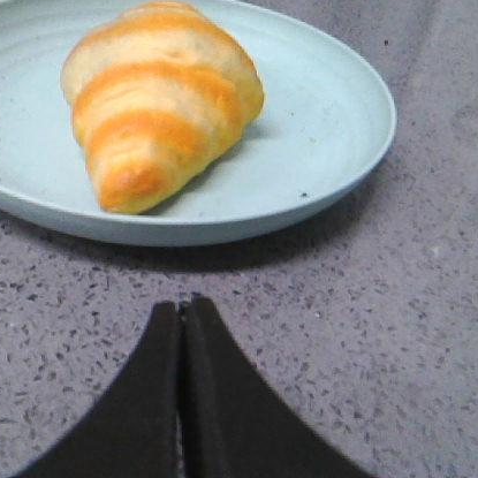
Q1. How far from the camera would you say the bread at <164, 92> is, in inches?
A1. approximately 8.1 in

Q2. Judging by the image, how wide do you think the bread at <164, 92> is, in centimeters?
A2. approximately 7.5 cm

